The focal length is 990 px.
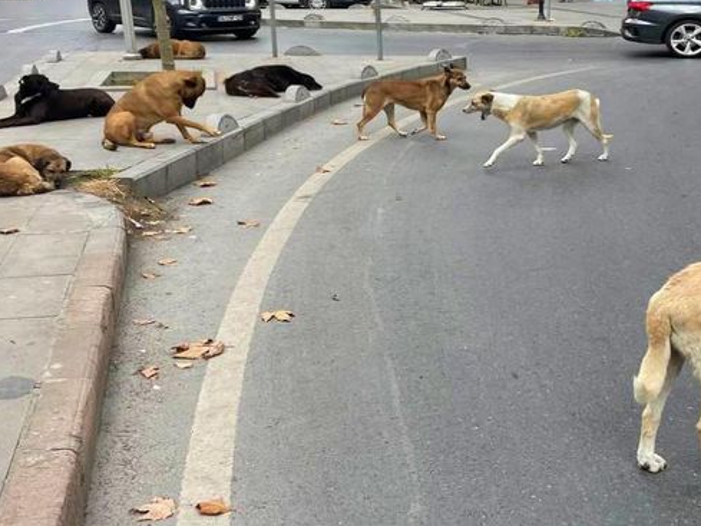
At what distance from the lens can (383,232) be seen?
6575 mm

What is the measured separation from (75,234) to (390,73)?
864 cm

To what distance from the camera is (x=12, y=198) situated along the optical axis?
276 inches

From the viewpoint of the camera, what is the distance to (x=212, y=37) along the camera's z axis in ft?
71.7

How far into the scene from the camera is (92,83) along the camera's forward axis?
13.1 m

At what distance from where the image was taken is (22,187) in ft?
23.1

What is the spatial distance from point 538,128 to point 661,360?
5347mm

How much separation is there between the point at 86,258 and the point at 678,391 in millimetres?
3200

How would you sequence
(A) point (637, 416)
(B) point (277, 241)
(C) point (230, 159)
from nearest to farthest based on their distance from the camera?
1. (A) point (637, 416)
2. (B) point (277, 241)
3. (C) point (230, 159)

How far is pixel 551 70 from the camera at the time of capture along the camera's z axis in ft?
51.1

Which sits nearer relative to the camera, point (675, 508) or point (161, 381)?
point (675, 508)

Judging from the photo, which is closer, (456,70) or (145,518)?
(145,518)

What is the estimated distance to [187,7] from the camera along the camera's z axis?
20377 mm

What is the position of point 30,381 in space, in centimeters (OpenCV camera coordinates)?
(-127, 47, 394)

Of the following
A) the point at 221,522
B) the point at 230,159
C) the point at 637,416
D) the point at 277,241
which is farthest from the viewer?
the point at 230,159

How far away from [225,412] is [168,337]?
0.94 meters

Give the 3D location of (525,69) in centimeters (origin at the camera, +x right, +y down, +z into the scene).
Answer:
(279, -309, 1577)

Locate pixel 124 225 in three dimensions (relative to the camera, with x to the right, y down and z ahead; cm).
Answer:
(-145, -24, 632)

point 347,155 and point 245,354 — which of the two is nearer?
point 245,354

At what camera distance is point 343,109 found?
40.0ft

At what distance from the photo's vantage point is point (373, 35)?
865 inches

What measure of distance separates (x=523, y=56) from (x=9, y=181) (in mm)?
12542

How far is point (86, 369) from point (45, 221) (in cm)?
261
